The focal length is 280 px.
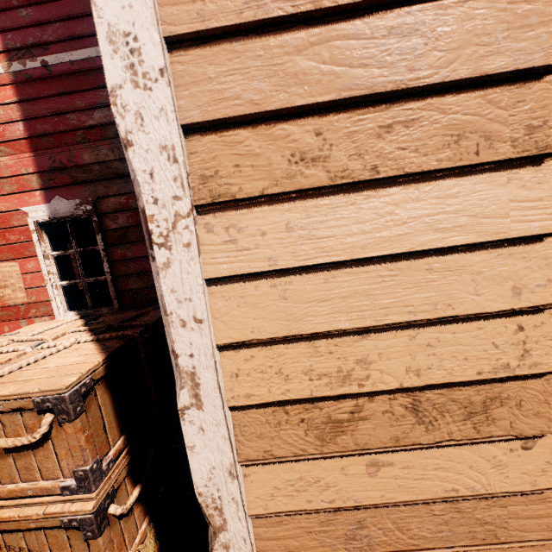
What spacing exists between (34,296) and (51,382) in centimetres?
278

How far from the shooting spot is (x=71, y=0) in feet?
10.8

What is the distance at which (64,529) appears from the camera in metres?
2.01

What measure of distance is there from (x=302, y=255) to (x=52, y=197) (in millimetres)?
4321

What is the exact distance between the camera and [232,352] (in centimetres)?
88

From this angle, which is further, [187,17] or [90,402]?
[90,402]

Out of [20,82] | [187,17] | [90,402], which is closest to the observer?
[187,17]

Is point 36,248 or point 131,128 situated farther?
point 36,248

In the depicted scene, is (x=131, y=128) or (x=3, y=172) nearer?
(x=131, y=128)

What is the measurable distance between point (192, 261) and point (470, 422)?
1009 millimetres

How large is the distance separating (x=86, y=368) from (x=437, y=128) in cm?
254

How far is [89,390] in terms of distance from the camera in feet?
6.75

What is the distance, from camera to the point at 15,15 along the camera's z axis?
3.33 m

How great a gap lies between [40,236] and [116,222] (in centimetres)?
109

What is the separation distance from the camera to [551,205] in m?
0.77

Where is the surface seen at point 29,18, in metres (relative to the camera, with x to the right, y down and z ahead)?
(-2.97, -3.10, 3.32)

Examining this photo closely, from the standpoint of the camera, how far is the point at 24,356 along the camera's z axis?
2541 mm

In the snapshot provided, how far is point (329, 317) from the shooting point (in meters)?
0.84

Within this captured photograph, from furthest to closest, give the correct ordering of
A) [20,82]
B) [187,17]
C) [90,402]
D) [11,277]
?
[11,277], [20,82], [90,402], [187,17]

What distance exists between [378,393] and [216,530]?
75cm

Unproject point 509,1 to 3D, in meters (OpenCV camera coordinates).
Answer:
(0.59, -0.69, 0.70)

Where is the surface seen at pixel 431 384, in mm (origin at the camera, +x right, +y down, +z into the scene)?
(486, 338, 862)

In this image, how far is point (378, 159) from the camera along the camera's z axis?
76cm
